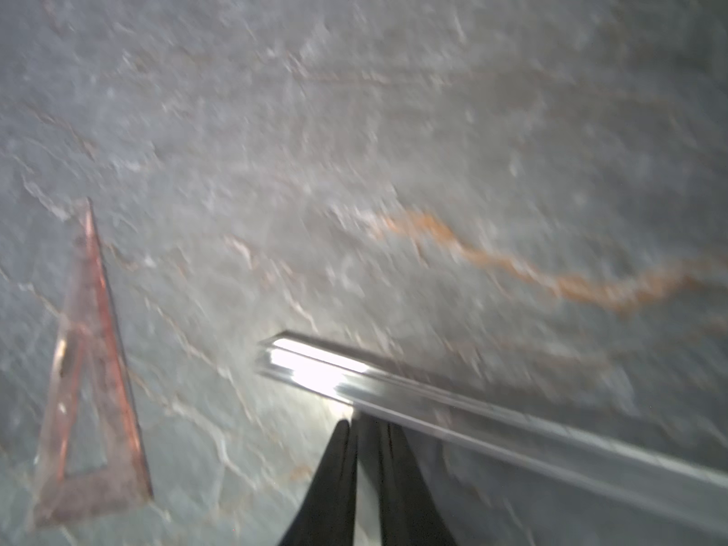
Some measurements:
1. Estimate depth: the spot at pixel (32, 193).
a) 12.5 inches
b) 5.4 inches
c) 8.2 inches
b)
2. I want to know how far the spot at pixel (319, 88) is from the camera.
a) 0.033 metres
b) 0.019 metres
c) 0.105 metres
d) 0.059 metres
c)
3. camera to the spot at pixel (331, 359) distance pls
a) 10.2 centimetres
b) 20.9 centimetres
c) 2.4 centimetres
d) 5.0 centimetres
a)
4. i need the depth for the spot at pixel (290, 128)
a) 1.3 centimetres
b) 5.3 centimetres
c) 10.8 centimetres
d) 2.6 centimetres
c)
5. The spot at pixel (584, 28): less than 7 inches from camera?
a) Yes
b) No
a)
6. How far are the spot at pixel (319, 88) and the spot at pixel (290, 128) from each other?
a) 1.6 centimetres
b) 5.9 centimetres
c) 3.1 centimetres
a)
